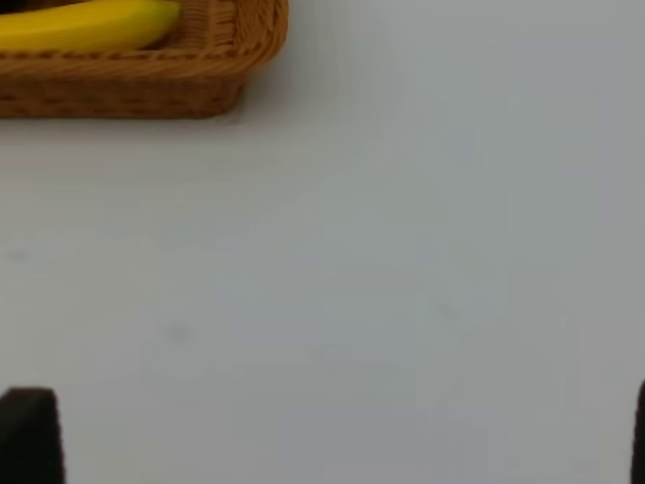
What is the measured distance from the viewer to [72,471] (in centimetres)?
39.6

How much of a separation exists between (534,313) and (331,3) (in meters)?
0.288

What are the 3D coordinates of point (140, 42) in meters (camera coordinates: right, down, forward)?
(-0.116, -0.127, 0.551)

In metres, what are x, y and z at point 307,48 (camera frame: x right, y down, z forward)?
(-0.010, -0.133, 0.591)

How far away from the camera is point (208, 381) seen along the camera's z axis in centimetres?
42.6

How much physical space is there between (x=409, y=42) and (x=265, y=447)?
0.314 meters

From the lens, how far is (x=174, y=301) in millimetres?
455

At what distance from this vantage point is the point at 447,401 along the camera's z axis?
42.2cm

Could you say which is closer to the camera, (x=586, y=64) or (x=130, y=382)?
(x=130, y=382)

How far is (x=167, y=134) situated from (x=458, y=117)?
0.183m

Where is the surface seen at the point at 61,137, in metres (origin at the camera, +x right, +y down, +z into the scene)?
(-0.160, -0.064, 0.531)

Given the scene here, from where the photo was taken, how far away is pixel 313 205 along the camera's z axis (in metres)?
0.500

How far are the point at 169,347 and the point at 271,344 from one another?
5.1 cm

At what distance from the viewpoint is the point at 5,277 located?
464 mm

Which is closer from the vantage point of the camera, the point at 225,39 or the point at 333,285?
the point at 333,285

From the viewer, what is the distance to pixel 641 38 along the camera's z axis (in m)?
0.604

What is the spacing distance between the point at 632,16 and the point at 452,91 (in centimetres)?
16.0

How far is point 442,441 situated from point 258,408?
88 mm

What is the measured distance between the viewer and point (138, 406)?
0.417m

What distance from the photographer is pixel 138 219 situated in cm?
49.1
